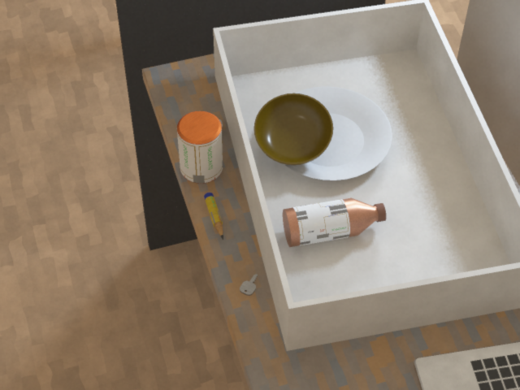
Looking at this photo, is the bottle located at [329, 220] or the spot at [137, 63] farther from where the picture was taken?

spot at [137, 63]

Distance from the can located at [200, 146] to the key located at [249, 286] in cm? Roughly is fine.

24

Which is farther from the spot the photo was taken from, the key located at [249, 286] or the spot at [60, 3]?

spot at [60, 3]

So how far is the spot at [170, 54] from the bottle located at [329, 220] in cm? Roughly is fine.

67

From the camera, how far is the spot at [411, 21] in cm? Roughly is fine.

192

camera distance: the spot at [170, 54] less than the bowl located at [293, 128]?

no

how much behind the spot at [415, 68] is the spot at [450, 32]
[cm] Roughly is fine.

122

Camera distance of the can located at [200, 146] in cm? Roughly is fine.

169

